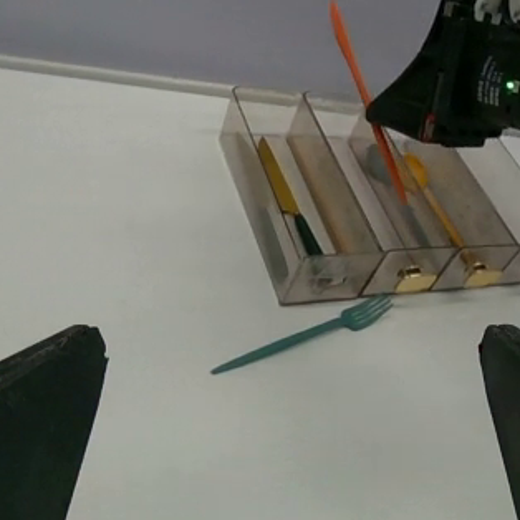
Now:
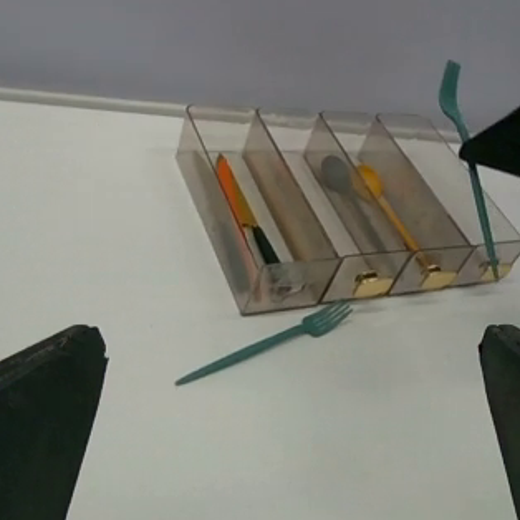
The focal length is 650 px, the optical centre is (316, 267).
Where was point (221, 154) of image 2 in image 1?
[263, 138]
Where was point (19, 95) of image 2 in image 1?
[64, 69]
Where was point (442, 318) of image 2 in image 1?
[484, 318]
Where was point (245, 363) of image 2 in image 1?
[282, 355]
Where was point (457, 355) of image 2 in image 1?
hidden
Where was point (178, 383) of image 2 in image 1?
[213, 372]
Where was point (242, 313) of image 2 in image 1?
[281, 303]
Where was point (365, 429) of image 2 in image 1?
[400, 429]
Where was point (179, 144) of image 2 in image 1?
[223, 126]
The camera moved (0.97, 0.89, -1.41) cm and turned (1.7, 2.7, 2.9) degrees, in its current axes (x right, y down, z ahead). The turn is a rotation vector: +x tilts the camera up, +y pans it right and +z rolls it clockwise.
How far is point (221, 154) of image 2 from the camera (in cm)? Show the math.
Same point in image 1: (263, 138)
Lens distortion: small
Corrected for the turn = (263, 138) rotated by (-1.7, -2.7, -2.9) degrees = (226, 161)
Disparity in y = 161 - 154 = 7 px, too small to triangulate
Depth ≈ 69.9 cm
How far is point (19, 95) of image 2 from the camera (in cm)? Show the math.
Same point in image 1: (64, 69)
Lens distortion: small
Corrected for the turn = (64, 69) rotated by (-1.7, -2.7, -2.9) degrees = (21, 100)
Disparity in y = 100 - 95 = 5 px, too small to triangulate
Depth ≈ 67.3 cm
